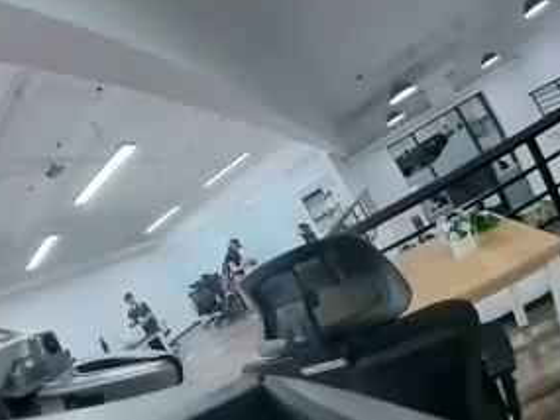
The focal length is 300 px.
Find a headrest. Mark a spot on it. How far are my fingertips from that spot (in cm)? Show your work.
Where the fingertips would meet: at (245, 368), depth: about 10.7 cm
Headrest: at (333, 289), depth: about 53.4 cm
Ahead = object depth - fingertip depth = 53.4 - 10.7 = 42.7 cm
Right of the fingertips: about 13.4 cm
Down from the fingertips: about 5.8 cm
Total distance = sqrt(ahead^2 + right^2 + down^2) = sqrt(42.7^2 + 13.4^2 + 5.8^2) = 45.1 cm
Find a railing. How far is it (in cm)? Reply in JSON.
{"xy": [529, 138], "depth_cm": 145.4}
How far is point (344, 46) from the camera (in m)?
4.430
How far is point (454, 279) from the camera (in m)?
1.029
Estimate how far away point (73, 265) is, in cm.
575.4
